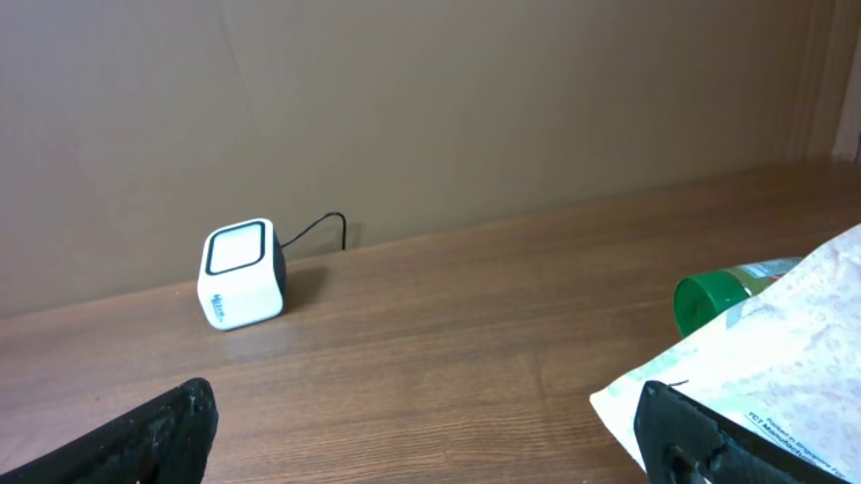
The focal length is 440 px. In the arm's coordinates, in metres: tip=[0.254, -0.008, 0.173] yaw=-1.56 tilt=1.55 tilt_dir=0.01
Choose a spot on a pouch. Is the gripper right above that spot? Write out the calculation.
Pouch: pixel (767, 363)
Spot straight below the gripper: below the image
Error right in the image ≈ 0.163 m
Error up in the image ≈ 0.112 m
Image right, in the arm's axes = (cos(yaw), sin(yaw)) = (cos(-1.56), sin(-1.56)) = (0.011, -1.000)
Image up, in the arm's axes = (-sin(yaw), cos(yaw)) = (1.000, 0.011)
Move = error right * image right + error up * image up = 0.163 * (0.011, -1.000) + 0.112 * (1.000, 0.011) = (0.114, -0.162) m
Target = tip + move = (0.254, -0.008) + (0.114, -0.162) = (0.368, -0.170) m
Distance to move = sqrt(0.114^2 + (-0.162)^2) = 0.198 m
Lined up (within 0.02 m)? 0.198 >= 0.02, so no
